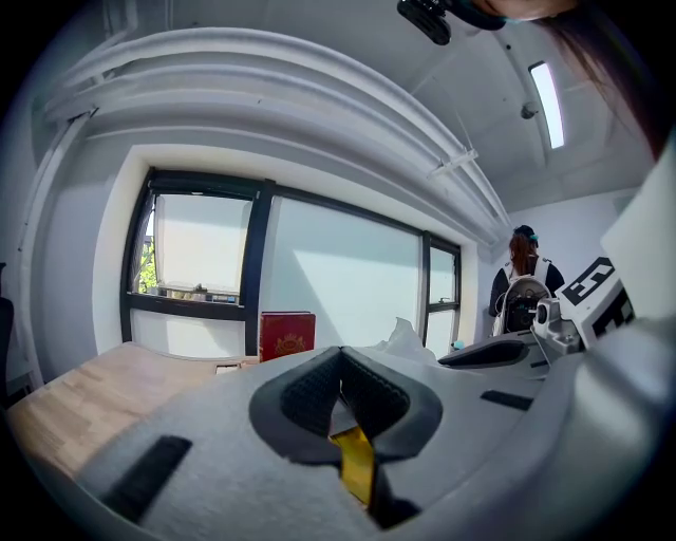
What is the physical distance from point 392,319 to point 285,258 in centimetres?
116.3

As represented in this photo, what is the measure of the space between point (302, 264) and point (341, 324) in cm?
58.9

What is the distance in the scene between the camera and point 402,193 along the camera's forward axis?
3.920ft

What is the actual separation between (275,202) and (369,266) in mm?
940

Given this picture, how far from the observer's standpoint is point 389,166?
1.070 meters

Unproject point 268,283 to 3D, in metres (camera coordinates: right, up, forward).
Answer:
(-0.487, -0.101, 1.047)

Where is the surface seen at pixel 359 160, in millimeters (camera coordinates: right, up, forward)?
(146, 784, 1010)

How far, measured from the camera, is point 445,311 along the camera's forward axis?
6.232ft

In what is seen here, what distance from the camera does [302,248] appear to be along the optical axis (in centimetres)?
116.5

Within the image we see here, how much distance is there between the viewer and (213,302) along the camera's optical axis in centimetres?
83.0

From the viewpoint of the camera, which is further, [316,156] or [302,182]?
[302,182]

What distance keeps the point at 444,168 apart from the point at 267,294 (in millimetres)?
1580

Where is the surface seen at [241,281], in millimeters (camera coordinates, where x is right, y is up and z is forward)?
(-605, -77, 895)

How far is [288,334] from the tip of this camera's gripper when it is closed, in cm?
42.2

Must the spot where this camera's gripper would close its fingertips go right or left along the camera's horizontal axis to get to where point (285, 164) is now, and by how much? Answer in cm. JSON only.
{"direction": "left", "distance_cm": 32.4}

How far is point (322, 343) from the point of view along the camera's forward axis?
3.951 ft

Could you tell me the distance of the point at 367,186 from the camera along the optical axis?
1030mm

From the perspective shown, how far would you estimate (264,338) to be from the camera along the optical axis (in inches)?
16.87

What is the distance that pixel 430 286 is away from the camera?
5.841 ft

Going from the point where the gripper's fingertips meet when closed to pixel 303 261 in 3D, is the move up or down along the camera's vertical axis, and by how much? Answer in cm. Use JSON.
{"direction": "up", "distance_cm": 11.0}

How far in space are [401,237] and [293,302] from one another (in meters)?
1.260

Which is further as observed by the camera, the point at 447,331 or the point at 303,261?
the point at 447,331

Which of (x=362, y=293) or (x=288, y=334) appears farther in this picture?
(x=362, y=293)

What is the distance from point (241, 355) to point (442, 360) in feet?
3.988

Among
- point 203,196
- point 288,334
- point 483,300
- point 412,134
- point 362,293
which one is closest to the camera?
point 288,334

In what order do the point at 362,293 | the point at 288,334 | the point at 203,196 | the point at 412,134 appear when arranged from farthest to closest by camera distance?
the point at 362,293
the point at 203,196
the point at 412,134
the point at 288,334

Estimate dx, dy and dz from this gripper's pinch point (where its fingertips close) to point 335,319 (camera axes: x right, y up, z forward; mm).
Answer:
(-40, -358, 1150)
